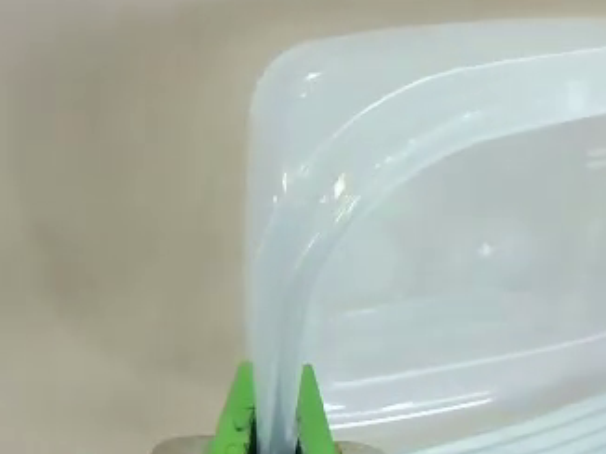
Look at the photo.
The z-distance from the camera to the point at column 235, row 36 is 0.20 meters.
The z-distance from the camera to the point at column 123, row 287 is 0.23 meters.
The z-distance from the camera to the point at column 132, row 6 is 0.19 meters.
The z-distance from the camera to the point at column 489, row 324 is 0.27 meters.
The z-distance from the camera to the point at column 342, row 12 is 0.21 meters.
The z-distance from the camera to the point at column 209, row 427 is 0.28 meters.
